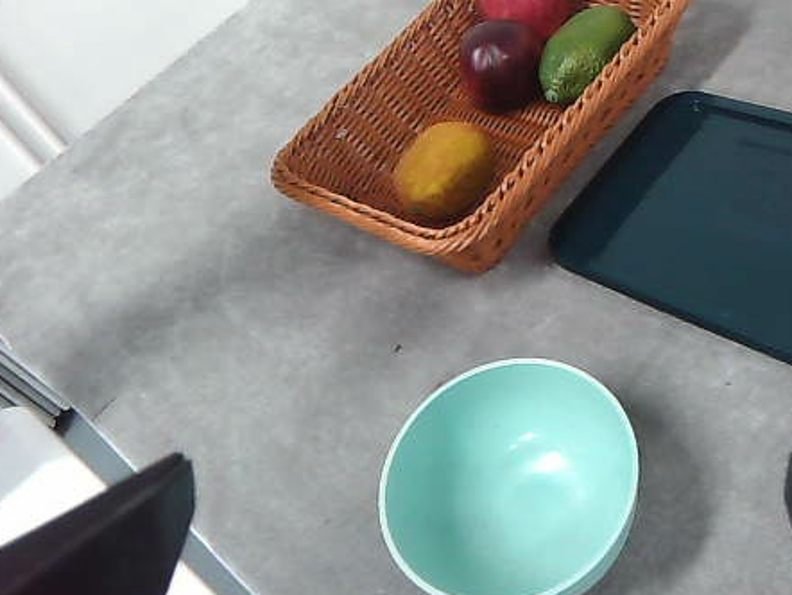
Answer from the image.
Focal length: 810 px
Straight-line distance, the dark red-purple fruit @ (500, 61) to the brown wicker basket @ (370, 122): 4.3 inches.
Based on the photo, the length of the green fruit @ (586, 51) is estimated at 3.0 inches.
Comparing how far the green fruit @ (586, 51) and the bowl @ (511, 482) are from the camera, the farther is the green fruit.
